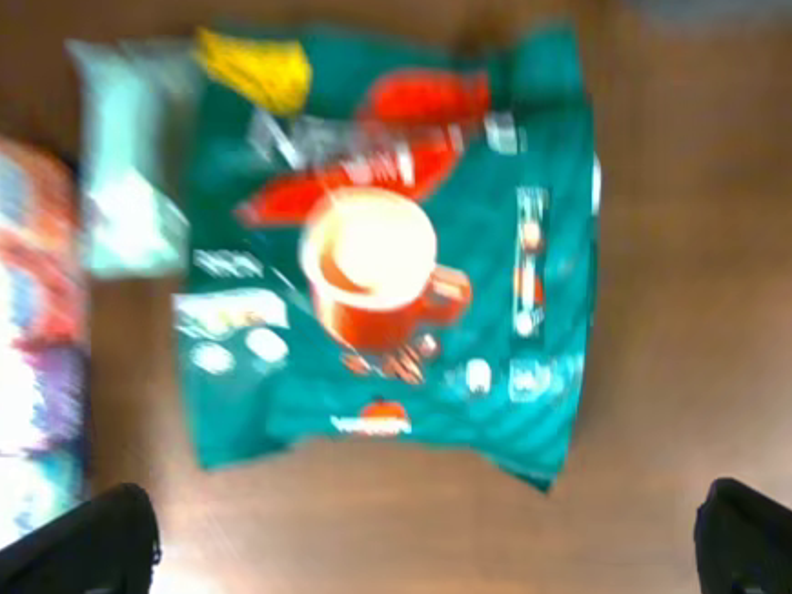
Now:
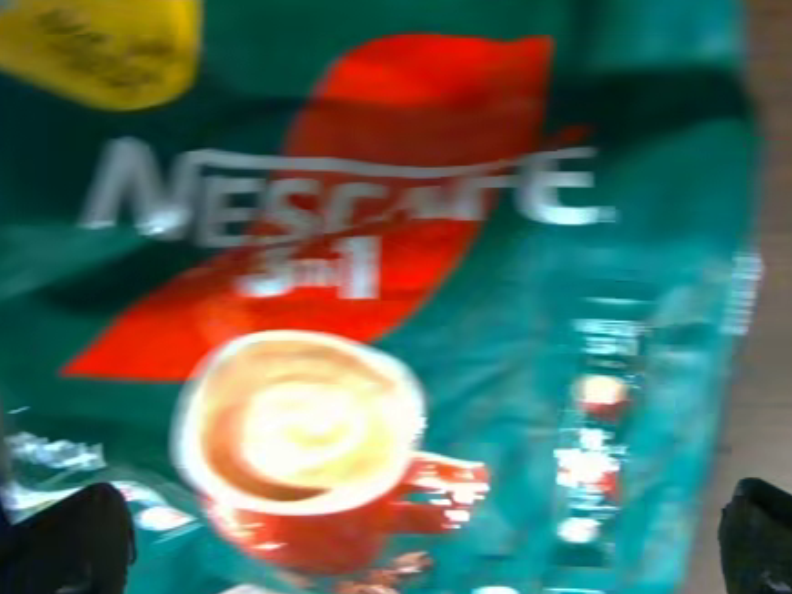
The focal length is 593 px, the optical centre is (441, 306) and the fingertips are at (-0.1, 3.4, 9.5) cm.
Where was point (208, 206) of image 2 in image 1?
[317, 143]
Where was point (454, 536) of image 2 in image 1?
[452, 328]
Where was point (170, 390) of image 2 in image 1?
[294, 229]
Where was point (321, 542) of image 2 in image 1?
[380, 327]
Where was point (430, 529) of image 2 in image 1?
[439, 320]
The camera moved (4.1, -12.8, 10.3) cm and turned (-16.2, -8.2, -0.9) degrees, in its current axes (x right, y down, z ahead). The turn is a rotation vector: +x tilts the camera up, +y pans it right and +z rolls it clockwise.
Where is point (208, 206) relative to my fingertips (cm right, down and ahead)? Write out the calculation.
Same point in image 1: (317, 143)
Lens distortion: small
With the camera's turn undone = (317, 143) rotated by (16.2, 8.2, 0.9) degrees = (398, -54)
Shift in y = -54 - 206 = -260 px
Pixels from centre = -54 - 306 = -360 px
Depth = (focal length * move down - pixels from centre * move ahead) / shift = (593 * (-12.8) - (-360) * 10.3) / (-260) = (-7590.4 - (-3708)) / (-260) = -3882.4 / (-260) = 14.9 cm
Right of the camera = (x - centre x) * depth / focal length = (208 - 441) * 14.9 / 593 = -5.9 cm
Down from the camera = (y - centre y) * depth / focal length = (206 - 306) * 14.9 / 593 = -2.5 cm
Offset = (right, down, depth) - fingertips = (-5.9, -2.5, 14.9) - (-0.1, 3.4, 9.5) = (-5.8, -5.9, 5.4) cm
Between the fingers? no
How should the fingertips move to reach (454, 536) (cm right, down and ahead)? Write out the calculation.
Same point in image 1: (452, 328)
Lens distortion: small
With the camera's turn undone = (452, 328) rotated by (16.2, 8.2, 0.9) degrees = (541, 157)
Shift in y = 157 - 536 = -379 px
Pixels from centre = 157 - 306 = -149 px
Depth = (focal length * move down - pixels from centre * move ahead) / shift = (593 * (-12.8) - (-149) * 10.3) / (-379) = (-7590.4 - (-1534.7)) / (-379) = -6055.7 / (-379) = 16.0 cm
Right of the camera = (x - centre x) * depth / focal length = (454 - 441) * 16.0 / 593 = 0.4 cm
Down from the camera = (y - centre y) * depth / focal length = (536 - 306) * 16.0 / 593 = 6.2 cm
Offset = (right, down, depth) - fingertips = (0.4, 6.2, 16.0) - (-0.1, 3.4, 9.5) = (0.5, 2.8, 6.5) cm
Between the fingers? no
